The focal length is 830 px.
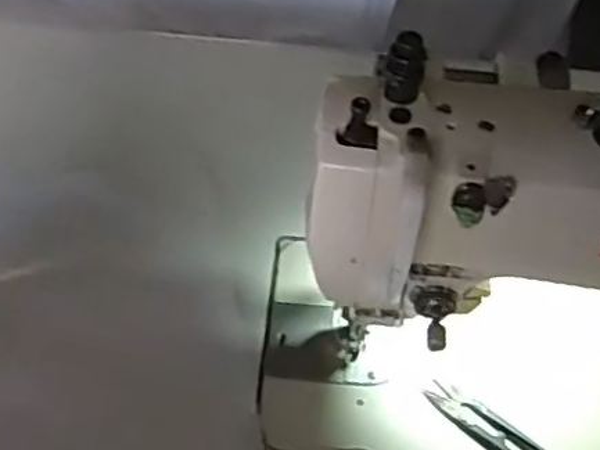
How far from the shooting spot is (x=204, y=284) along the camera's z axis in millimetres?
623

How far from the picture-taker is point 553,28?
128.7 centimetres

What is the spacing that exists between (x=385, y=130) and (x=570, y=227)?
0.106 meters

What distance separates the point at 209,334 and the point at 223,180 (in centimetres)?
13.8

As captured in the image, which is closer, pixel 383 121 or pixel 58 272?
pixel 383 121

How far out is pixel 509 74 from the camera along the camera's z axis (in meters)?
0.457

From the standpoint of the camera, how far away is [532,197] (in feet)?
1.358

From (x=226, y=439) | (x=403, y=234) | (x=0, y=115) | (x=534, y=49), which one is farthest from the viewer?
(x=534, y=49)

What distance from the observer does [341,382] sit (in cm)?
57.0

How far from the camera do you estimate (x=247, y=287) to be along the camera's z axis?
624mm

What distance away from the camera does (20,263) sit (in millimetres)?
625

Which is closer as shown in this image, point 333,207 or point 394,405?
point 333,207

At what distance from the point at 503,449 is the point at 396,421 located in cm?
7.4

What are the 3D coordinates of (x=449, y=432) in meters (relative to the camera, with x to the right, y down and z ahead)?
(0.102, 0.142, 0.558)

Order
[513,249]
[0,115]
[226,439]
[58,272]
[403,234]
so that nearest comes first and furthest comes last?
[403,234]
[513,249]
[226,439]
[58,272]
[0,115]

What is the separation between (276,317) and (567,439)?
0.310 metres

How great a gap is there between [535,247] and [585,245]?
2.5cm

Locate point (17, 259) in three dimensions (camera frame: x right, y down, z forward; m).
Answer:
(-0.212, 0.027, 0.631)

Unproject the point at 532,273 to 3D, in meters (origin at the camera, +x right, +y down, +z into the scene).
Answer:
(0.124, 0.026, 0.438)

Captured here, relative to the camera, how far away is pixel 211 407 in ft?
1.833

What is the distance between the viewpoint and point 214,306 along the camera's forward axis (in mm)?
611

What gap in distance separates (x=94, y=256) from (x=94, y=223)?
34 millimetres

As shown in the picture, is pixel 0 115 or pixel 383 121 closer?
pixel 383 121
